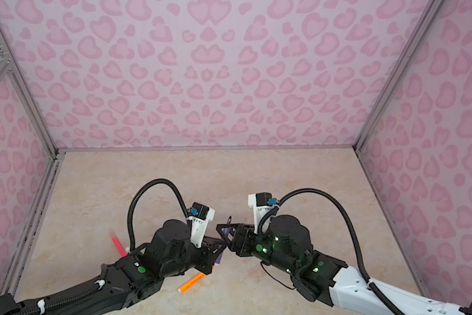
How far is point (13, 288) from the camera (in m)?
0.916
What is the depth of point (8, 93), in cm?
99.3
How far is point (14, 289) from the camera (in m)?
0.912
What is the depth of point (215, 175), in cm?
115.8
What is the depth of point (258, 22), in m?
0.915
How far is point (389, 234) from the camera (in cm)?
100.4
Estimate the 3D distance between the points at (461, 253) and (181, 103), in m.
0.904
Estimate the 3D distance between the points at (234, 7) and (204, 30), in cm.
10.3
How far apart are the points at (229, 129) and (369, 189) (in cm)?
53.5
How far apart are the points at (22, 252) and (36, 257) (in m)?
0.080
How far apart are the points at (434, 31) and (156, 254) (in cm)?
95.6
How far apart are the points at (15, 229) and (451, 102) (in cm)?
131.5
